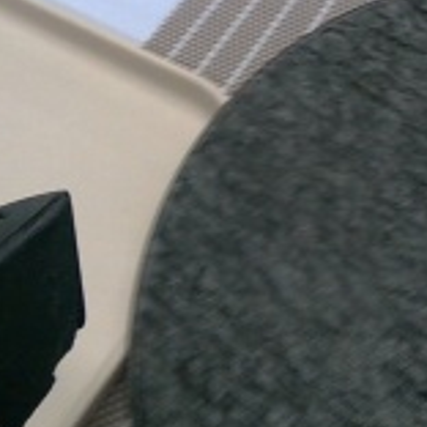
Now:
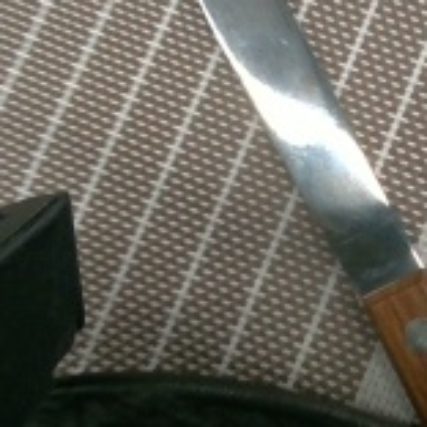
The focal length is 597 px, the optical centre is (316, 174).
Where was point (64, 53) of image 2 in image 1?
out of view
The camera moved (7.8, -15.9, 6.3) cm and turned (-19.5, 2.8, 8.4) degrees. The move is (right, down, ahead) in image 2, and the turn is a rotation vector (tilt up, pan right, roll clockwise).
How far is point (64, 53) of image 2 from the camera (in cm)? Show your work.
In image 1: out of view, so can't triangulate
Depth ≈ 12.2 cm
